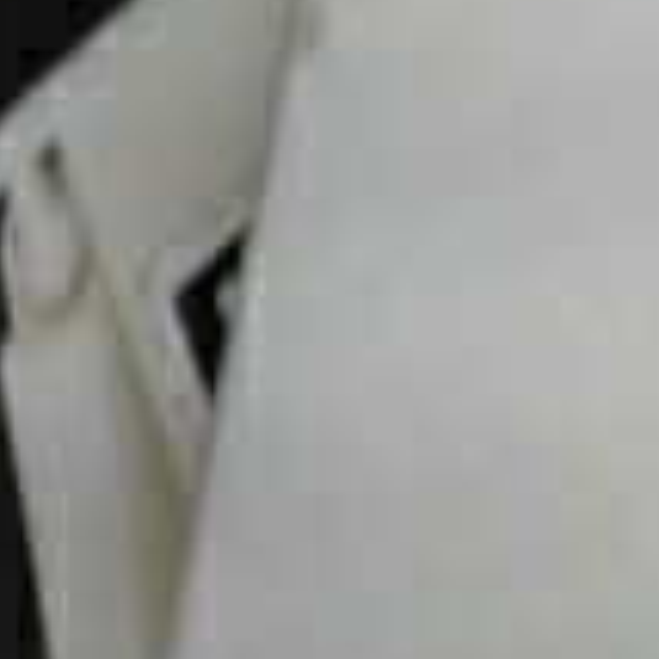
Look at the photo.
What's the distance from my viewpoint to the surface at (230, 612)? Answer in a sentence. I'd estimate 4 in.
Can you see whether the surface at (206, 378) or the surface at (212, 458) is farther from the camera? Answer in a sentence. That would be the surface at (206, 378).
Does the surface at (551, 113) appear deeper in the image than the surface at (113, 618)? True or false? False.
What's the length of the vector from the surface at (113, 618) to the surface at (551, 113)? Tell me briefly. roughly 3 in
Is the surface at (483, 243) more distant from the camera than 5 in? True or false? False.
